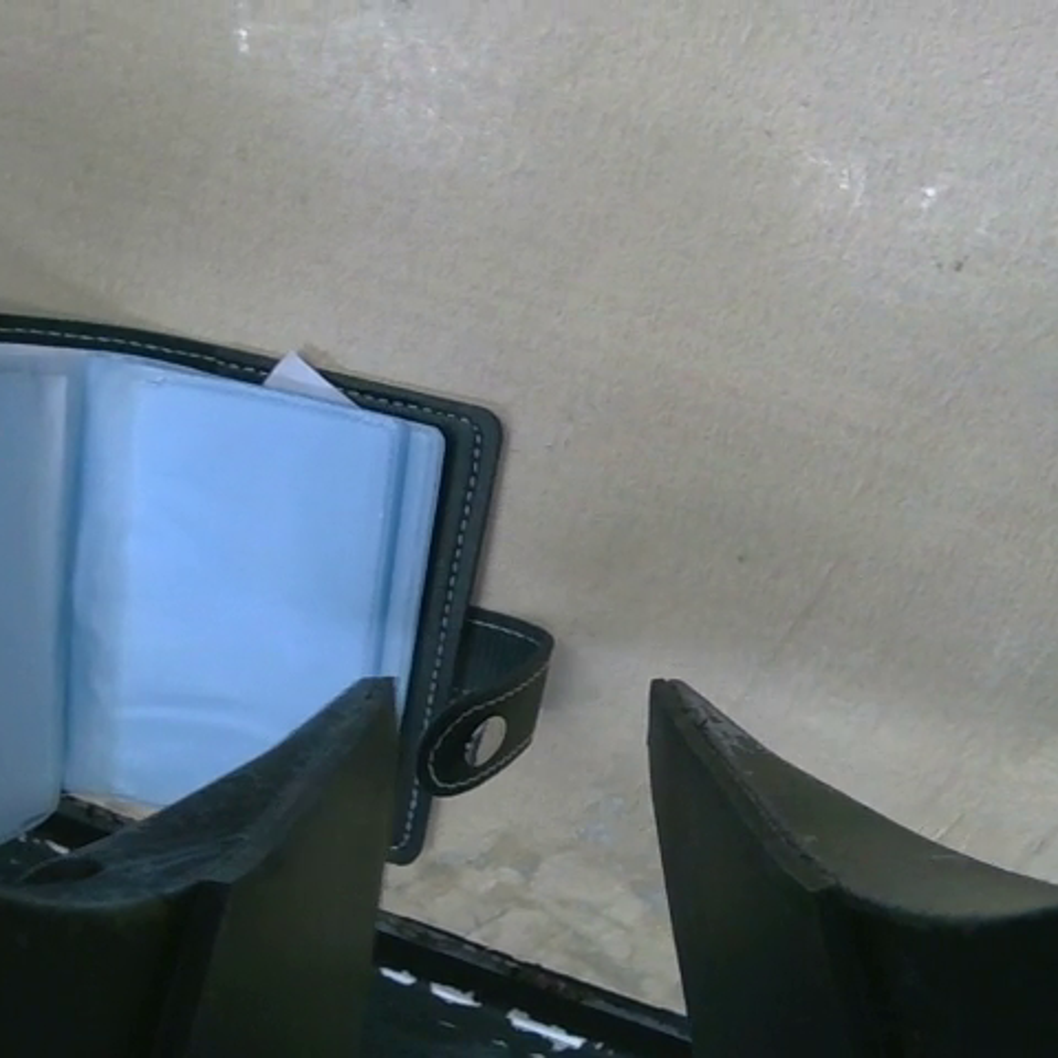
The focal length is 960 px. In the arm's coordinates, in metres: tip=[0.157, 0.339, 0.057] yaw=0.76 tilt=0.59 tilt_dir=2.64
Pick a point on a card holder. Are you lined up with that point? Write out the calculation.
Card holder: at (466, 651)
Spot straight below the gripper: (569, 616)
Error right in the picture ≈ -0.020 m
Error up in the picture ≈ -0.007 m
Picture right, in the arm's axes = (cos(yaw), sin(yaw)) = (cos(0.76), sin(0.76)) = (0.725, 0.689)
Picture up, in the arm's axes = (-sin(yaw), cos(yaw)) = (-0.689, 0.725)
Move = error right * picture right + error up * picture up = -0.020 * (0.725, 0.689) + (-0.007) * (-0.689, 0.725) = (-0.010, -0.019) m
Goal = tip + move = (0.157, 0.339) + (-0.010, -0.019) = (0.147, 0.320) m
Distance to move = sqrt((-0.010)^2 + (-0.019)^2) = 0.021 m
Lined up (within 0.02 m)? 0.021 >= 0.02, so no
